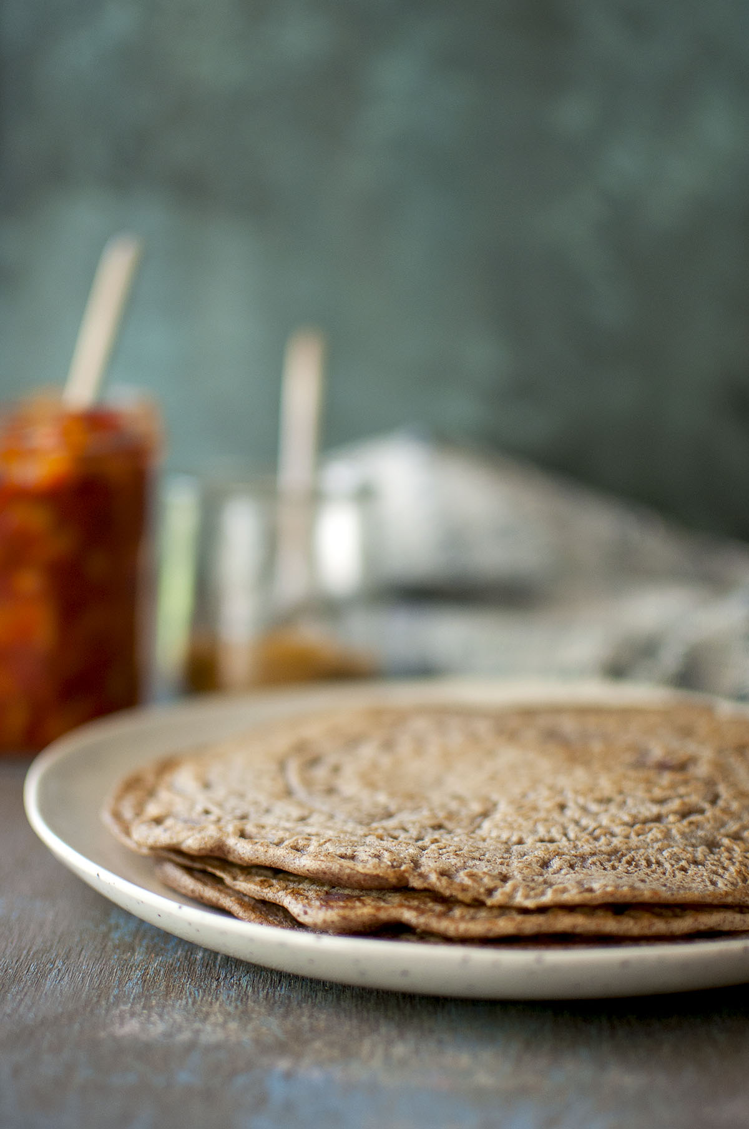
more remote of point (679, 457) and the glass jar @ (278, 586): point (679, 457)
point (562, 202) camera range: 30.6 inches
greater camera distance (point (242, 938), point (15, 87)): point (15, 87)
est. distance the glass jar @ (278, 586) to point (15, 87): 12.1 inches
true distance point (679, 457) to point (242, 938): 18.2 inches
